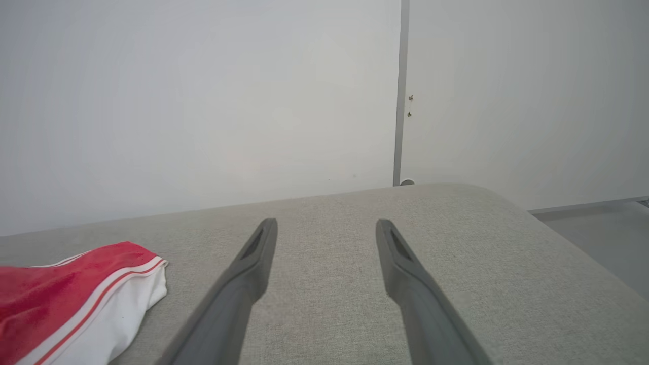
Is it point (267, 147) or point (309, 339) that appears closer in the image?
point (309, 339)

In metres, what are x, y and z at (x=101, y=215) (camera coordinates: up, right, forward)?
(-0.083, -0.541, 0.594)

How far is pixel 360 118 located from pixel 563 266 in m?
0.418

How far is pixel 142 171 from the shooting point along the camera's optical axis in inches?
21.99

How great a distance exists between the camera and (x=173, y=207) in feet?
1.979

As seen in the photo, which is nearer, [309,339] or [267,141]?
[309,339]

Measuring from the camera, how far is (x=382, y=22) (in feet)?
1.587

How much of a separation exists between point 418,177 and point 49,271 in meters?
0.731

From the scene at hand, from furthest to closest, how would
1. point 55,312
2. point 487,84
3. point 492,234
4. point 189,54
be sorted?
1. point 487,84
2. point 189,54
3. point 492,234
4. point 55,312

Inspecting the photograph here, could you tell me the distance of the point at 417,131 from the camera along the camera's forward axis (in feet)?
2.149

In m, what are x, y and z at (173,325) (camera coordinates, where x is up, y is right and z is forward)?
(-0.134, -0.140, 0.228)

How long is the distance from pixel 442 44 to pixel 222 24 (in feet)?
1.553

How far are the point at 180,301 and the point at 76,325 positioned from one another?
0.081 meters

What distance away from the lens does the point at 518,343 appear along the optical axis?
7.67 inches

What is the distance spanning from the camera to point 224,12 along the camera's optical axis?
44.8cm

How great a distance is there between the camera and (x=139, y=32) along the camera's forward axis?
17.44 inches

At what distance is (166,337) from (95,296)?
0.076 m

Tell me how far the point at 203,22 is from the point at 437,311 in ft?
1.845

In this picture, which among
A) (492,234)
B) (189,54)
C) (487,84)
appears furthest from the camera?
(487,84)

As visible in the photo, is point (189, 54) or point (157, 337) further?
point (189, 54)

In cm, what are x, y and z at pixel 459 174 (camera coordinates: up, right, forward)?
(2.0, 39.1, 72.5)

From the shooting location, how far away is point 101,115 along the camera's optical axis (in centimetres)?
49.6

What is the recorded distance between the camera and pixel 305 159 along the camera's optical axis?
1.929 feet
